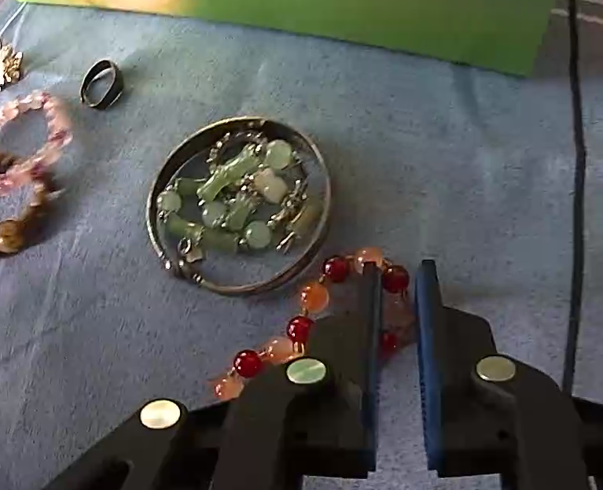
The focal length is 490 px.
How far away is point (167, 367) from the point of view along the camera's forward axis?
0.453ft

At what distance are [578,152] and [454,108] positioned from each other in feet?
0.150

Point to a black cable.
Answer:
(579, 167)

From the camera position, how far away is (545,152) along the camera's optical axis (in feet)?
0.465

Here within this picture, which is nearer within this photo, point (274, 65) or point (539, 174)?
point (539, 174)

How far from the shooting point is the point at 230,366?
13.5 cm

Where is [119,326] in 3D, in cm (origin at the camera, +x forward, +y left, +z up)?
(14.5, 5.8, -2.7)

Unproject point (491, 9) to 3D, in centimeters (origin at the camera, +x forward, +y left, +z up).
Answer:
(13.1, -5.9, 7.4)

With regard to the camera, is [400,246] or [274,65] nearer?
[400,246]

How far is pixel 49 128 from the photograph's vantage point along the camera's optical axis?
7.05 inches

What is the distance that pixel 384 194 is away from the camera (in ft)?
0.483

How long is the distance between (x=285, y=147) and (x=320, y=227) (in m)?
0.026

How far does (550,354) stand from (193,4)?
0.182m

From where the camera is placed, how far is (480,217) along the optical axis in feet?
0.455

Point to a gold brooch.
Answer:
(1,62)

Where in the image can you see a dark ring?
[101,83]

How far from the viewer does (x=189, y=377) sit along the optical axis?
0.136 meters

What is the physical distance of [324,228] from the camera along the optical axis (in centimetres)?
14.2

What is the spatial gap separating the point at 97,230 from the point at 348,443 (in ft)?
0.400
